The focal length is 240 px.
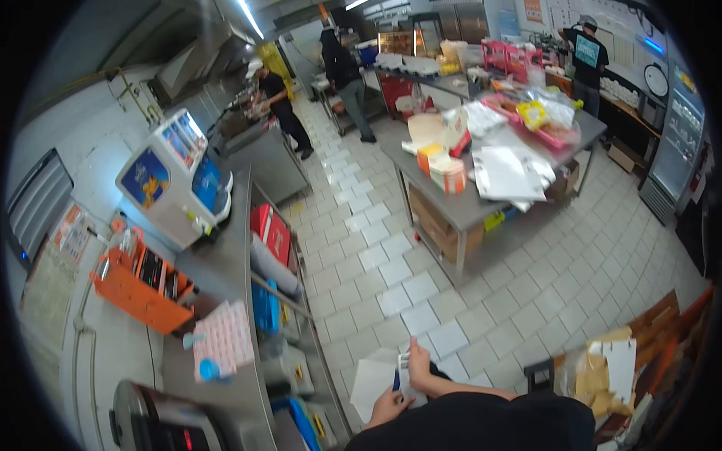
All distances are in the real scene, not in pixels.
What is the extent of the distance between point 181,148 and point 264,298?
0.940 meters

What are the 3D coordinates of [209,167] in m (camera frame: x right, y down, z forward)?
(-1.013, -0.387, 1.294)

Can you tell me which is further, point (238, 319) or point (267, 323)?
point (267, 323)

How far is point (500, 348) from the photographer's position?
1001mm

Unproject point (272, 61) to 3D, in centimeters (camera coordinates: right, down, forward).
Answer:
(-256.2, -474.8, 517.0)

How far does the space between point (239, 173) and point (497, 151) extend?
168.2cm

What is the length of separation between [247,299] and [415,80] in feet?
7.034

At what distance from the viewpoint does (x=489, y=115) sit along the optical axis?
1033mm

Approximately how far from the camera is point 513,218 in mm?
1346

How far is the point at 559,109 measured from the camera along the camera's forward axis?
782 millimetres

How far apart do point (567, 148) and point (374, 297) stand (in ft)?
4.866

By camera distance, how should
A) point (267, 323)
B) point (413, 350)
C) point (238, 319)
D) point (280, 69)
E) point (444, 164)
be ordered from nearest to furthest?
1. point (413, 350)
2. point (238, 319)
3. point (444, 164)
4. point (267, 323)
5. point (280, 69)

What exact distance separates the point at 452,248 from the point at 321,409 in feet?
3.883

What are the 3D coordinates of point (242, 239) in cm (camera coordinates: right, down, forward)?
(-66.7, 8.0, 119.4)

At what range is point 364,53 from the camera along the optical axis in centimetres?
236.2

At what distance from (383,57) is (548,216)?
2.298 meters

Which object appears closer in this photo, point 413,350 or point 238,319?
point 413,350

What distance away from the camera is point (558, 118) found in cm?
76.3

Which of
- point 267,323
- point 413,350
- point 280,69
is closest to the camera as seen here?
point 413,350

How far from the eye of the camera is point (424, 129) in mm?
1013

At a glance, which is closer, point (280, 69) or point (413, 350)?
point (413, 350)

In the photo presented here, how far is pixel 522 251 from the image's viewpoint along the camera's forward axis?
1.292 meters

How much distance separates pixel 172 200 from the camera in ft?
2.854
